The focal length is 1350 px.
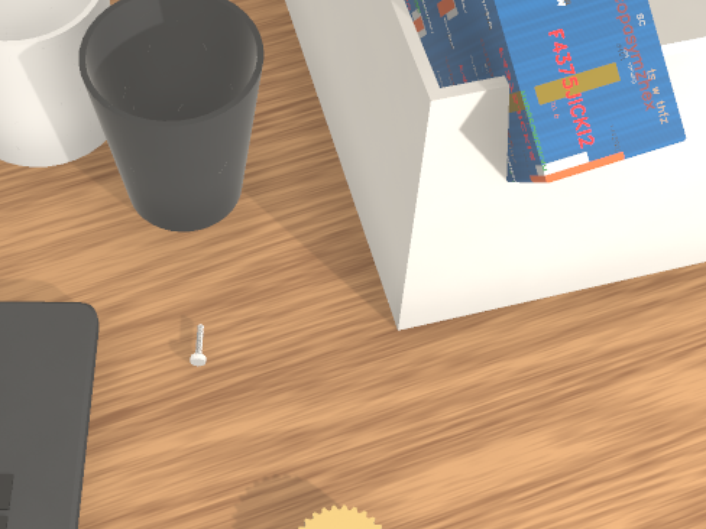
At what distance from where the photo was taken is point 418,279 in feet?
1.978

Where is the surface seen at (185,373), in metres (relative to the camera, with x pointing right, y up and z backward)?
(-0.077, -0.050, -0.621)

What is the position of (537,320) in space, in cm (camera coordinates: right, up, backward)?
(8.8, -2.7, -64.4)

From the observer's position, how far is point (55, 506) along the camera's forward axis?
0.570 m

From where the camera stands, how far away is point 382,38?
547mm

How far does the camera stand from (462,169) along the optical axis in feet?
1.767

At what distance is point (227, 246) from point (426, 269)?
11.3 cm

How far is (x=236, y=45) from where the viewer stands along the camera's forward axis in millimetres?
624

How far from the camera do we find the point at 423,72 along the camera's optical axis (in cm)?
50.2

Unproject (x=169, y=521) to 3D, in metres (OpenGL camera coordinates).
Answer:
(-0.079, -0.111, -0.582)

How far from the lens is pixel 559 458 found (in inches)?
23.85

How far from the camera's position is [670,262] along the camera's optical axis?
0.657 meters

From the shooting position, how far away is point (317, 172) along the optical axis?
2.250 ft

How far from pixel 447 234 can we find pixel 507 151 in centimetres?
5.6
